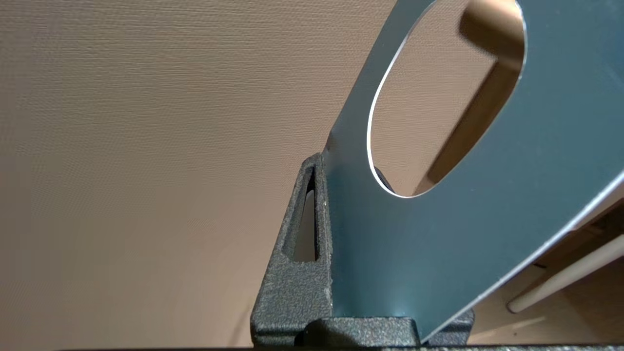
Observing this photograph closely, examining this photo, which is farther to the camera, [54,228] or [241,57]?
[54,228]

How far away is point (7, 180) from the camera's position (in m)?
0.154

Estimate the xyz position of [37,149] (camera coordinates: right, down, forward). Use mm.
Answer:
(-129, -15, 147)

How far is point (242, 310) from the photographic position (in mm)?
379

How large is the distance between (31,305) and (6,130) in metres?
0.169

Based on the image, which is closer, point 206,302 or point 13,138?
point 13,138

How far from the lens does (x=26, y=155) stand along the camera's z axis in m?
0.148

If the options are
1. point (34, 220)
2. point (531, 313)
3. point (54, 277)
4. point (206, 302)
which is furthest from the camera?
point (531, 313)

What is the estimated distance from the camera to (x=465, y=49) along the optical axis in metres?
0.190

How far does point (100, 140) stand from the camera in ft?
0.506

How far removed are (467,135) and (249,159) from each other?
155 mm

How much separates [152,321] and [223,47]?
0.966ft

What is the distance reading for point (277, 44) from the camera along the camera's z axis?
0.485 feet

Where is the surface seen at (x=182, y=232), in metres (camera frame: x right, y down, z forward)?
(-0.094, 0.037, 0.229)

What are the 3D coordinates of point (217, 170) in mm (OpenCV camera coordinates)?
(-58, -7, 195)

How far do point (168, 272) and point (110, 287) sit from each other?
4.4 cm

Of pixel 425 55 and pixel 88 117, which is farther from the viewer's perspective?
pixel 425 55

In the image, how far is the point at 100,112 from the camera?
144 mm

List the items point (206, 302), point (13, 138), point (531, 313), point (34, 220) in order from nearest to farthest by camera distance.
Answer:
point (13, 138), point (34, 220), point (206, 302), point (531, 313)

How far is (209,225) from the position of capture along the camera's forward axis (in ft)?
0.767

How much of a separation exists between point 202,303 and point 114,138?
8.94 inches

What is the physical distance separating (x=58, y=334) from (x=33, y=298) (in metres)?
0.072

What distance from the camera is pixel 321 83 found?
0.566ft
